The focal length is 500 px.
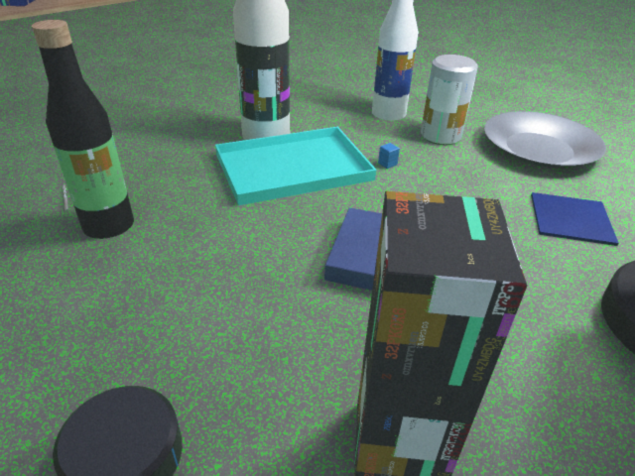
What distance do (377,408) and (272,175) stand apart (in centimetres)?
45.2

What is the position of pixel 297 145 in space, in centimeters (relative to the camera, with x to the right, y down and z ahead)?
(-3.1, -14.3, 76.7)

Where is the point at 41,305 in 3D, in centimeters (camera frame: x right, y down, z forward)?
(-27.6, 6.8, 49.9)

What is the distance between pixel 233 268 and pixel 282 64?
322mm

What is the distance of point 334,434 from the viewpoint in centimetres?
39.8

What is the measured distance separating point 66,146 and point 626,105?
939 mm

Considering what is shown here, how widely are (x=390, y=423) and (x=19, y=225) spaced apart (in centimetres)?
51.4

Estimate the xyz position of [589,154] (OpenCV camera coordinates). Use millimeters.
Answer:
(407, -125, 745)

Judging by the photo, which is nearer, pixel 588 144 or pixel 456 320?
pixel 456 320

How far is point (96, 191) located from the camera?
0.545 m

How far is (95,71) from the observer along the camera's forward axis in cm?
99.0

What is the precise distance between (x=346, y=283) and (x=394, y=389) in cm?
24.8

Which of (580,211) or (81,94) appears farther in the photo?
(580,211)

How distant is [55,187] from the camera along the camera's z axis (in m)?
0.664

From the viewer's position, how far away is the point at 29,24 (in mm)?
1222

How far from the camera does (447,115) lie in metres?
0.751

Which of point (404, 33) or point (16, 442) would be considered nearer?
point (16, 442)

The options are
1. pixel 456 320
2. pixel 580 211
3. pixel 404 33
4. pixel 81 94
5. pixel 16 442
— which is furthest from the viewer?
pixel 404 33

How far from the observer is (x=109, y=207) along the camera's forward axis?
56.3 centimetres

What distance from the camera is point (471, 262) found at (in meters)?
0.239

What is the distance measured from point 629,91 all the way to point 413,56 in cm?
49.4

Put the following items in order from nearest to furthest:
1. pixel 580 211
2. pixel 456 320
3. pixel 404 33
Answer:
pixel 456 320 < pixel 580 211 < pixel 404 33

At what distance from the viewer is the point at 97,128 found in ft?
1.678
